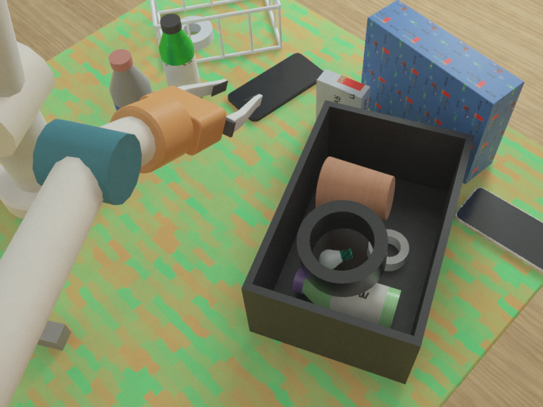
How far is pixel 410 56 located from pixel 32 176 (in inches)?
21.27

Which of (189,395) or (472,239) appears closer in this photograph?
(189,395)

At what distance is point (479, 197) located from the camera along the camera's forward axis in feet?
2.840

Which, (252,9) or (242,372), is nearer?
(242,372)

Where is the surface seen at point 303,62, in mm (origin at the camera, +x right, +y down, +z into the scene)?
(53, -237, 1037)

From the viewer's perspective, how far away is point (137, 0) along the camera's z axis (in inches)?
83.94

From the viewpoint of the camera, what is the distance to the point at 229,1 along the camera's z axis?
1.141 m

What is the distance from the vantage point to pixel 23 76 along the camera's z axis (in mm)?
741

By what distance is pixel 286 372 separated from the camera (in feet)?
2.445

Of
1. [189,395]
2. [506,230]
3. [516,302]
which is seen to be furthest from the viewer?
[506,230]

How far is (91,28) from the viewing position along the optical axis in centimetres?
205.8

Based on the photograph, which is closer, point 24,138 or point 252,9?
point 24,138

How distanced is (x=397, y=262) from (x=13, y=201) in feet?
1.765

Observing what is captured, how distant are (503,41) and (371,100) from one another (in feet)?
3.868

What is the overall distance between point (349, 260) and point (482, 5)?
60.14 inches

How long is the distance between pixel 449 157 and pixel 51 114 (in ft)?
2.078

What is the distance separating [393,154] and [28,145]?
49.0 cm

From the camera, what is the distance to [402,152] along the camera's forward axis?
84.8cm

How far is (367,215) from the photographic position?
732mm

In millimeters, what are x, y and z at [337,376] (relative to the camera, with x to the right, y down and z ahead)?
(80, 208, 740)

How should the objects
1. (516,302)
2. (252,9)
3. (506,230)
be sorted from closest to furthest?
(516,302)
(506,230)
(252,9)

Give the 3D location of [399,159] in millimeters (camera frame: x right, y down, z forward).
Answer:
(179, -62, 861)

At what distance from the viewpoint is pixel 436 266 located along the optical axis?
2.241 feet
